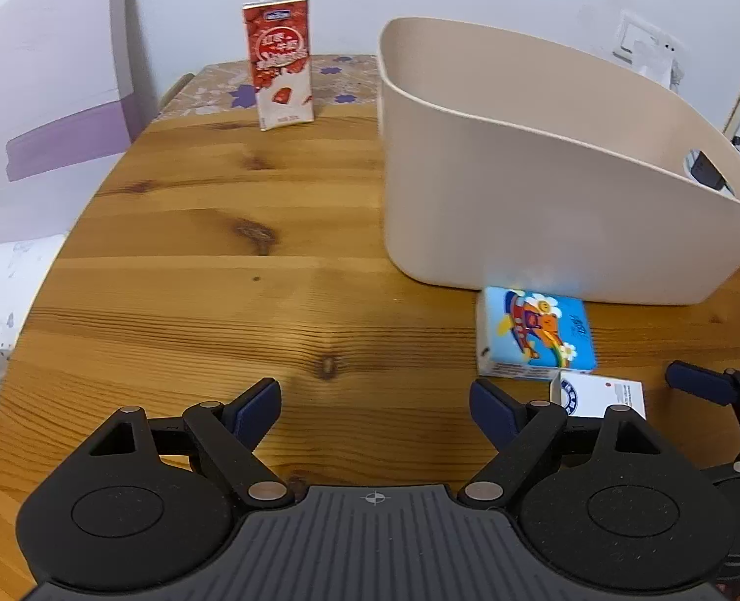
The distance between the lens and the wooden table at (205, 279) is 21.5 cm.
The distance between the lens and the spot at pixel (420, 294) is 21.3 cm.
The distance between the lens and the red milk carton at (281, 65) is 26.9 cm.
The distance between the lens and the spot at pixel (154, 151) is 30.5 cm.
